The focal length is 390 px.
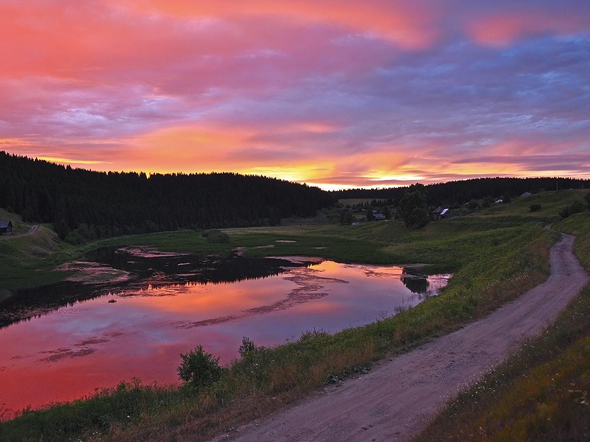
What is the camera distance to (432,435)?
917 cm

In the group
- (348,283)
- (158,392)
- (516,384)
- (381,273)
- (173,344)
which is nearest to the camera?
(516,384)

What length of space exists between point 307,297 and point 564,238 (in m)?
37.1

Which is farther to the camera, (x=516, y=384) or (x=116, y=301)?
(x=116, y=301)

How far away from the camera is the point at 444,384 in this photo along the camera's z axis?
12.8 m

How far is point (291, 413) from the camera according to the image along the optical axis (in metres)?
11.3

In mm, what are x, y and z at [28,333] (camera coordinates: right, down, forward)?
(-20304, 8593, 30058)

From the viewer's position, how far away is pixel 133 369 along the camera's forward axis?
73.1ft

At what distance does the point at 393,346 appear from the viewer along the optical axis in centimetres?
1651

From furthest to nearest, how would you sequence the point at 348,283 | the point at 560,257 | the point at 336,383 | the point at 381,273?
the point at 381,273, the point at 348,283, the point at 560,257, the point at 336,383

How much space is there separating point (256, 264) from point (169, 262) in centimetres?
1721

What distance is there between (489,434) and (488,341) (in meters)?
9.75

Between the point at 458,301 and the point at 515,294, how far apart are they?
3.58 metres

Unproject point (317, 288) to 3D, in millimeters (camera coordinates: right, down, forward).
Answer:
(2572, 7560, 43291)

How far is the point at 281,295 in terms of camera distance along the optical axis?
40470mm

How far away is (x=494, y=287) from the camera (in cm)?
2591

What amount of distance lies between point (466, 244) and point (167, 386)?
2222 inches

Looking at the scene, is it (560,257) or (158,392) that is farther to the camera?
(560,257)

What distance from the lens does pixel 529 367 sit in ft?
36.4

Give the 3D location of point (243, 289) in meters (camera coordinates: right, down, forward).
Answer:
(-5.92, 7.93, 45.23)

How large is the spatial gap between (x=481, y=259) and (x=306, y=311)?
30.3 meters

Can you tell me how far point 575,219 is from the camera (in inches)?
2439
